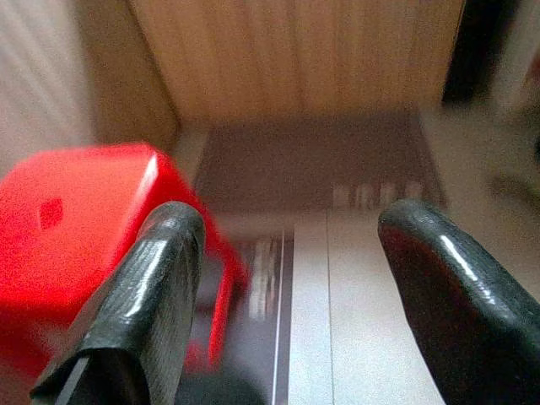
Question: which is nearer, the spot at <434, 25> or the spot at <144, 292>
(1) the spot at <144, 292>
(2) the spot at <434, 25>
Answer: 1

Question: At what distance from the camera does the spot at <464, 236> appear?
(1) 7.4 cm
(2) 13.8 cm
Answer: 1

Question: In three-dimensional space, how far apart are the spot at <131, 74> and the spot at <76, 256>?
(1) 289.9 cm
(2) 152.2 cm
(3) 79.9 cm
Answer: 3

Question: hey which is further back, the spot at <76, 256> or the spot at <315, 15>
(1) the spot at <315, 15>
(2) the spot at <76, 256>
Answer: 1

